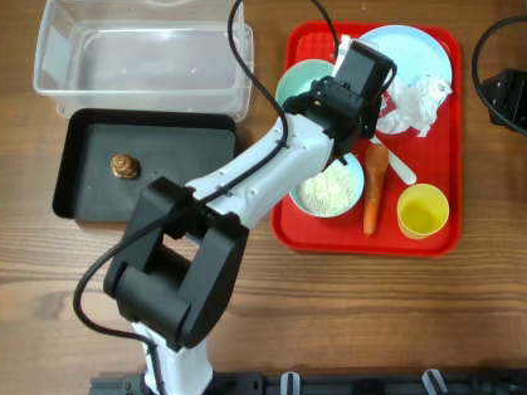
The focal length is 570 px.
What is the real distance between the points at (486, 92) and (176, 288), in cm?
45.1
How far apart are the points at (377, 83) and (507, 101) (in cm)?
15.3
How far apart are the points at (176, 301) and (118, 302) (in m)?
0.059
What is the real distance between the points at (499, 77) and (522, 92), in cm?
4.5
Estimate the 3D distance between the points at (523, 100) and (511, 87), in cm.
2.3
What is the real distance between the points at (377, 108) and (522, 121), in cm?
21.2
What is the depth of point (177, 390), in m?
0.627
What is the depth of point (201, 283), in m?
0.460
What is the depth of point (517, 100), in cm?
64.8
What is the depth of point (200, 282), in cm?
46.0
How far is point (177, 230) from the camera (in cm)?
50.9
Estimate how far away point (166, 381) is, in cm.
61.2
